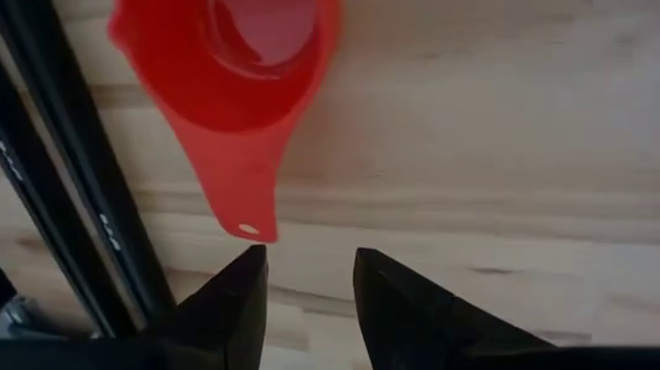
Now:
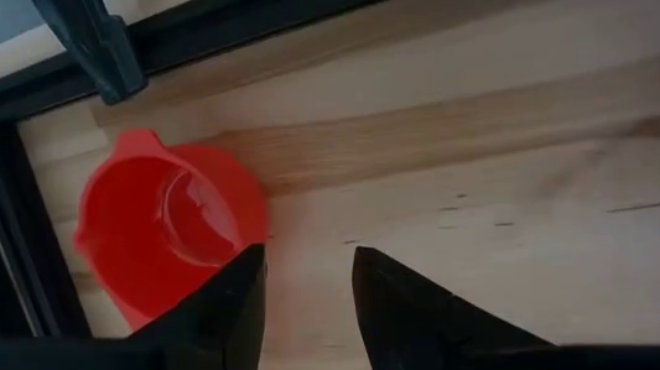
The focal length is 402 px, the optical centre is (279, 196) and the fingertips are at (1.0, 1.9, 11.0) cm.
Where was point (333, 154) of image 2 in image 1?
out of view
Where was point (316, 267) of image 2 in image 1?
[380, 88]
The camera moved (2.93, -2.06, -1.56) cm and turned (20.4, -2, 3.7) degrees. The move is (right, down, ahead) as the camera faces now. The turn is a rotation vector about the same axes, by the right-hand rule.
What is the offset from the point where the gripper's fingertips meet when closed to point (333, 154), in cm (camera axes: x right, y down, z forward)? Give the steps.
In image 1: out of view, so can't triangulate
Estimated depth ≈ 17.0 cm
Right of the camera = (x - centre x) · depth / focal length = (333 - 279) · 17.0 / 402 = 2.3 cm
Down from the camera = (y - centre y) · depth / focal length = (154 - 196) · 17.0 / 402 = -1.8 cm
Offset = (right, down, depth) - fingertips = (2.3, -1.8, 17.0) - (1.0, 1.9, 11.0) = (1.3, -3.7, 6.0) cm
Between the fingers? no
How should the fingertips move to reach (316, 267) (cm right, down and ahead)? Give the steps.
In image 1: (380, 88)
Lens distortion: small
With the camera's turn undone = (380, 88) rotated by (-20.4, 2, -3.7) degrees = (389, 227)
Shift in x = 389 - 316 = 73 px
Pixels from centre = 389 - 279 = 110 px
Depth = (focal length · move right - pixels from centre · move ahead) / shift = (402 · 2.93 - 110 · (-1.56)) / 73 = (1177.86 - (-171.6)) / 73 = 1349.46 / 73 = 18.5 cm
Right of the camera = (x - centre x) · depth / focal length = (316 - 279) · 18.5 / 402 = 1.7 cm
Down from the camera = (y - centre y) · depth / focal length = (267 - 196) · 18.5 / 402 = 3.3 cm
Offset = (right, down, depth) - fingertips = (1.7, 3.3, 18.5) - (1.0, 1.9, 11.0) = (0.7, 1.4, 7.5) cm
Between the fingers? no
